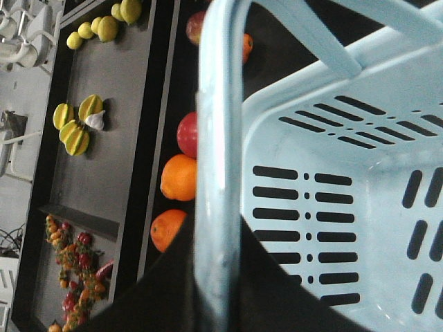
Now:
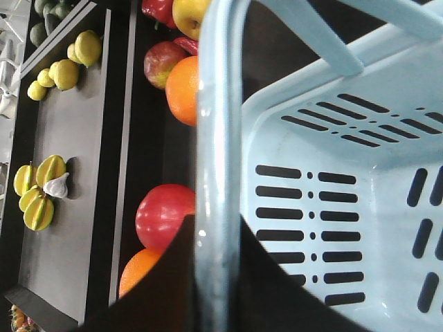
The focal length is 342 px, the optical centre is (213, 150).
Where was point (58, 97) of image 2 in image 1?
[94, 48]
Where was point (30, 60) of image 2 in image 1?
[71, 14]
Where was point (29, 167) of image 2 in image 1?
[66, 105]
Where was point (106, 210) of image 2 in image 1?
[146, 134]
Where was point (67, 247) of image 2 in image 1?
[102, 168]
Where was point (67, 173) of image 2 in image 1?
[104, 111]
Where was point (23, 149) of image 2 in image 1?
[60, 90]
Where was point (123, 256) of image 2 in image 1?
[162, 162]
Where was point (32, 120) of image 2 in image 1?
[68, 66]
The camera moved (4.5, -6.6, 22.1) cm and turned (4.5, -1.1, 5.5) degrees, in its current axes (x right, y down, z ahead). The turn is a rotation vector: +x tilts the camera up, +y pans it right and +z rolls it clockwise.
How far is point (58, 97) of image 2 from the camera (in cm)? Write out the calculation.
Match in image 1: (94, 48)
Lens distortion: small
Corrected for the turn = (94, 48) rotated by (-4.5, 1.1, -5.5) degrees = (96, 88)
Shift in x = 96 - 58 = 38 px
Pixels from centre = 96 - 213 = -117 px
Depth = (focal length * move right - pixels from centre * move ahead) / shift = (342 * 4.5 - (-117) * 22.1) / 38 = (1539 - (-2585.7)) / 38 = 4124.7 / 38 = 108.5 cm
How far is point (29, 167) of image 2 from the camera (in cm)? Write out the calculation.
Match in image 1: (66, 105)
Lens distortion: small
Corrected for the turn = (66, 105) rotated by (-4.5, 1.1, -5.5) degrees = (72, 146)
Shift in x = 72 - 29 = 43 px
Pixels from centre = 72 - 213 = -141 px
Depth = (focal length * move right - pixels from centre * move ahead) / shift = (342 * 4.5 - (-141) * 22.1) / 43 = (1539 - (-3116.1)) / 43 = 4655.1 / 43 = 108.3 cm
